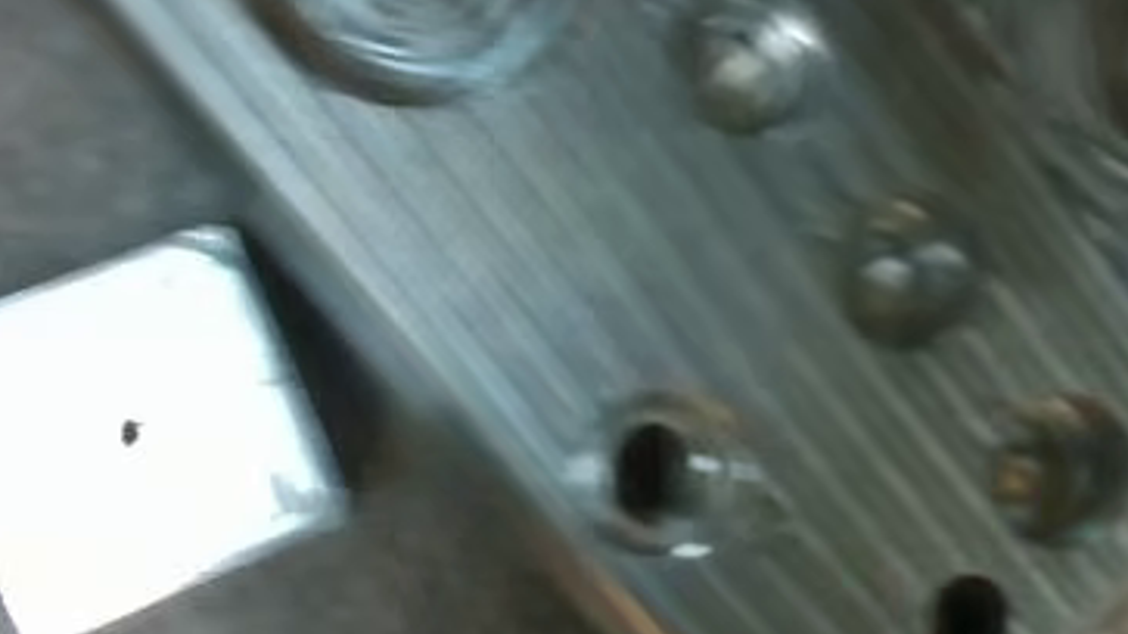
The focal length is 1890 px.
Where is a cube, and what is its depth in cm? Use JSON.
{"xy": [104, 436], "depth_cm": 22.9}
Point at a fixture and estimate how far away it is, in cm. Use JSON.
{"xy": [825, 150], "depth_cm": 21.5}
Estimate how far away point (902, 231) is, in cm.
21.8
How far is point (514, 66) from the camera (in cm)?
20.8
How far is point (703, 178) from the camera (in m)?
0.21
